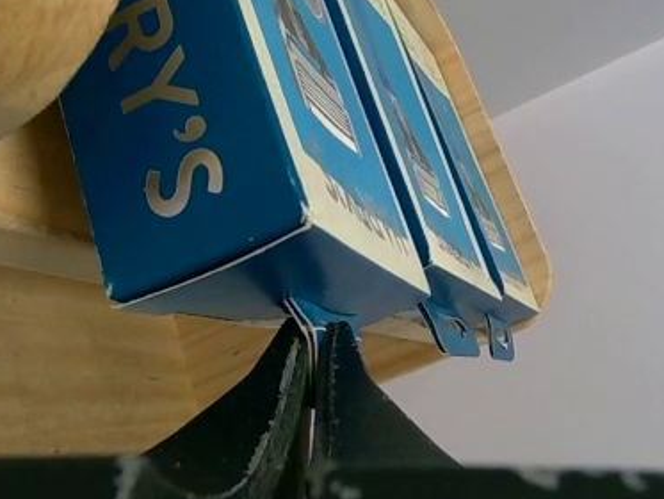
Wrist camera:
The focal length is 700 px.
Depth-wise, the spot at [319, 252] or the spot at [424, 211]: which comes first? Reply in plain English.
the spot at [319, 252]
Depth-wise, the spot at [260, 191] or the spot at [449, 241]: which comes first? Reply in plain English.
the spot at [260, 191]
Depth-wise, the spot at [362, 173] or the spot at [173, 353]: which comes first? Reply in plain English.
the spot at [362, 173]
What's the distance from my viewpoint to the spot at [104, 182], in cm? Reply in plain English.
It's roughly 12.7 cm from the lens.
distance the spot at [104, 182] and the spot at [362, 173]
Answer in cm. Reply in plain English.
They're about 6.6 cm apart.
